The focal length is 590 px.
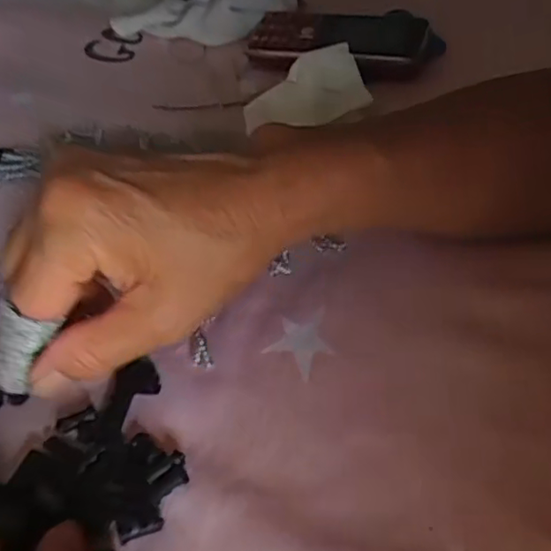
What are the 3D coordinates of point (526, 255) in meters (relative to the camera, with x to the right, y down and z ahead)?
(0.127, -0.010, 0.291)

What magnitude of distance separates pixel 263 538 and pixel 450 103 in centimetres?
21.4

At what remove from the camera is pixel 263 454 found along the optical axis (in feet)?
0.794

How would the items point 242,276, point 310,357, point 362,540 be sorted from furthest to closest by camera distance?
1. point 310,357
2. point 242,276
3. point 362,540

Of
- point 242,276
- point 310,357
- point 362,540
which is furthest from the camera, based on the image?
point 310,357

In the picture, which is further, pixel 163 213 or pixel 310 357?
pixel 310 357

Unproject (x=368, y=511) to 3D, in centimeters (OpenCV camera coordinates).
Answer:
(3.6, 9.1, 21.9)

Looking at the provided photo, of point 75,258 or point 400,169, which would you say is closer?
point 75,258

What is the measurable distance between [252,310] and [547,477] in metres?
0.151

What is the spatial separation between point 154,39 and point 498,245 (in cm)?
29.9

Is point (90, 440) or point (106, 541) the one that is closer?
point (106, 541)

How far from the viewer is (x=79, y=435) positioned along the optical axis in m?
0.256

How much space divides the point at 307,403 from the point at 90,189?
0.122 metres

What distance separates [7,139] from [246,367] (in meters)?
0.240

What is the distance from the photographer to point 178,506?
231mm

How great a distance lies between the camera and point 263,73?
0.413 meters

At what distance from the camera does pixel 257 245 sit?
0.240 m

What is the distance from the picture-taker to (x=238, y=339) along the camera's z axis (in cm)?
28.1

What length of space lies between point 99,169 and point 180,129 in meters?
0.169

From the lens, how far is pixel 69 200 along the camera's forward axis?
0.213m

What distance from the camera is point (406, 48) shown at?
424mm

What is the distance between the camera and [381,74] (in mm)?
404

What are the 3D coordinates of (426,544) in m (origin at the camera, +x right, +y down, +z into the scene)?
(0.056, 0.100, 0.207)
